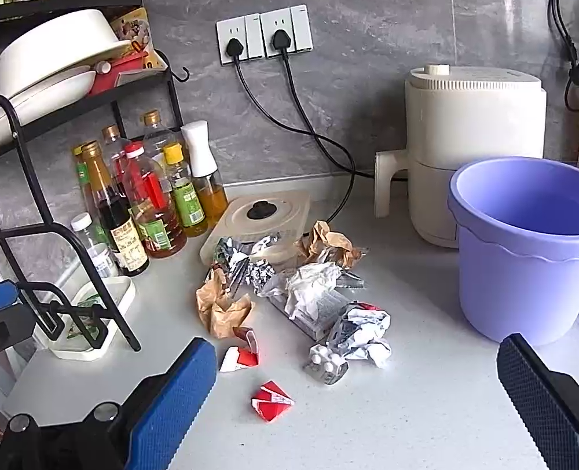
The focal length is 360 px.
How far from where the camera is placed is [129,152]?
0.573 meters

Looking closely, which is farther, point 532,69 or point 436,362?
point 532,69

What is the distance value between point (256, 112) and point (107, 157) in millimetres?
316

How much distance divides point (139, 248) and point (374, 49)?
21.91 inches

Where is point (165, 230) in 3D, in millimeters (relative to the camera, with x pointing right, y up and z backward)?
(-233, 9, -636)

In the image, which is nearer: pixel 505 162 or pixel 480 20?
pixel 505 162

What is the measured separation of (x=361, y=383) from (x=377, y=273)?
188mm

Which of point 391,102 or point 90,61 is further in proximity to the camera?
point 391,102

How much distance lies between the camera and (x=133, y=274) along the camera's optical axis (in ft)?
2.039

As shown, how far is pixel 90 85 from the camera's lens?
0.409 m

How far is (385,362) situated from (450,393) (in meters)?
0.082

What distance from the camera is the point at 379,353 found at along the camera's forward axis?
0.341m

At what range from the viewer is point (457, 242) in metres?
0.483

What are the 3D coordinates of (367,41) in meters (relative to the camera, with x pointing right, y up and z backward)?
(0.127, 0.347, -0.560)

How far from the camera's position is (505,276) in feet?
0.919

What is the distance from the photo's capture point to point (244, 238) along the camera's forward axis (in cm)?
60.0

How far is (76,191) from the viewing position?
60.6cm

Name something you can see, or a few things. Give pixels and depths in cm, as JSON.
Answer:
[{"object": "blister pack", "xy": [327, 360], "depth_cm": 35.6}, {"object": "red folded wrapper", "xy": [270, 401], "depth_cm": 34.6}, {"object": "purple bucket", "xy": [532, 248], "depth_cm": 23.6}, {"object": "cream appliance", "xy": [472, 152], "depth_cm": 40.7}]
